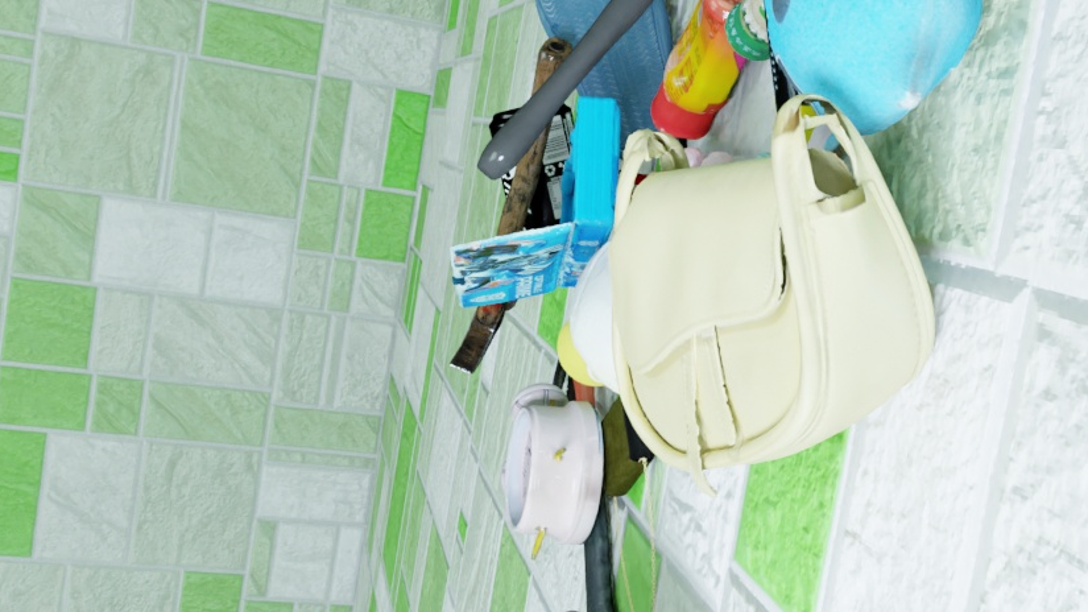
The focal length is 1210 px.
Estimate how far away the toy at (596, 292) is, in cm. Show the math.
Endpoints: (692, 147), (574, 381)
True size ≈ 17.8 cm
Size in pixels = √((692 - 574)² + (381 - 147)²) = 262 px
Depth = focal length · true size / size in pixels = 1210 · 17.8 / 262 = 82.2 cm
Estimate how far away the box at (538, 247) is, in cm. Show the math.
Endpoints: (620, 112), (460, 302)
True size ≈ 18.8 cm
Size in pixels = √((620 - 460)² + (302 - 112)²) = 248 px
Depth = focal length · true size / size in pixels = 1210 · 18.8 / 248 = 91.7 cm
